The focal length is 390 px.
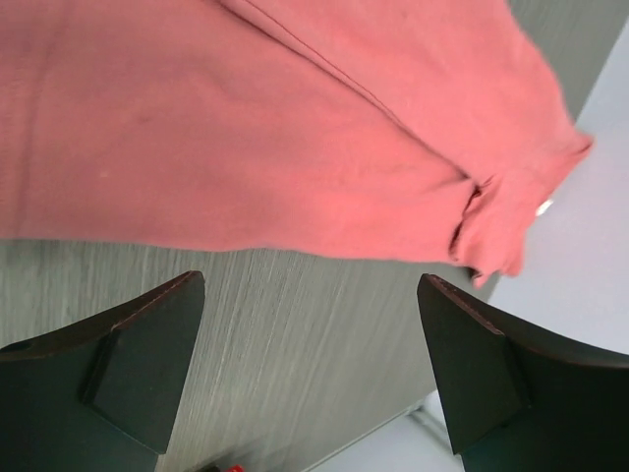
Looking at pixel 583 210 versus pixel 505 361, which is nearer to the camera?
pixel 505 361

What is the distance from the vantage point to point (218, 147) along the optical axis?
19.6 cm

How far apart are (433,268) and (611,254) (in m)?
0.290

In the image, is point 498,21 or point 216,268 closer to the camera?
point 216,268

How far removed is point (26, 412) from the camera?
0.060 metres

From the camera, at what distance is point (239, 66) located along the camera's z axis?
185mm

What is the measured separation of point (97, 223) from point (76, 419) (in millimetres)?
119

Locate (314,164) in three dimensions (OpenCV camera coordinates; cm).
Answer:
(-0.1, -4.5, 24.3)

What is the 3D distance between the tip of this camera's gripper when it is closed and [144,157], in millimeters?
95

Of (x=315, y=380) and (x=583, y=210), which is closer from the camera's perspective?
(x=315, y=380)

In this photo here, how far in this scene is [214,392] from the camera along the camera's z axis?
0.910ft

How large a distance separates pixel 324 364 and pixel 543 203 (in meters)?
0.426

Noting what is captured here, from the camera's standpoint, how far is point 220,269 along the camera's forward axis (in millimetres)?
232

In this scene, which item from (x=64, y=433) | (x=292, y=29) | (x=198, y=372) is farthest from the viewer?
(x=198, y=372)

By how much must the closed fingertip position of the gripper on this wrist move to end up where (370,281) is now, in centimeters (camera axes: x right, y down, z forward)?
(5.3, 2.5, 20.7)

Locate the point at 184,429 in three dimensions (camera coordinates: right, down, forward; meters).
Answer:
(-0.094, 0.138, 0.273)

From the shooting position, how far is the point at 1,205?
0.146m

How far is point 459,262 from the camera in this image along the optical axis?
445 mm

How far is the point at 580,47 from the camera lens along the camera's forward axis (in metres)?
0.449

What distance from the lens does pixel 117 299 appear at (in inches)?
7.69

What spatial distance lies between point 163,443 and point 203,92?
5.71 inches

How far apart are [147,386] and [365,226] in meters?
0.222

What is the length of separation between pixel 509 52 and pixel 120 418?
0.377m

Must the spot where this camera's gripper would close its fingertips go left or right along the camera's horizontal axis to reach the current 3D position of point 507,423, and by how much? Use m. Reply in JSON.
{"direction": "right", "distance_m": 0.044}

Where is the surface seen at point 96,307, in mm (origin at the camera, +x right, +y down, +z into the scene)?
(-109, 36, 190)

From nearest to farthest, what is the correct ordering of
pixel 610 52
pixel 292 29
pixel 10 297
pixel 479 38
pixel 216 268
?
pixel 10 297 < pixel 292 29 < pixel 216 268 < pixel 479 38 < pixel 610 52

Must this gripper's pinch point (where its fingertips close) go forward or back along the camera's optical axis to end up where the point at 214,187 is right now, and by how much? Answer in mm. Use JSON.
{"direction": "forward", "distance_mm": 56}
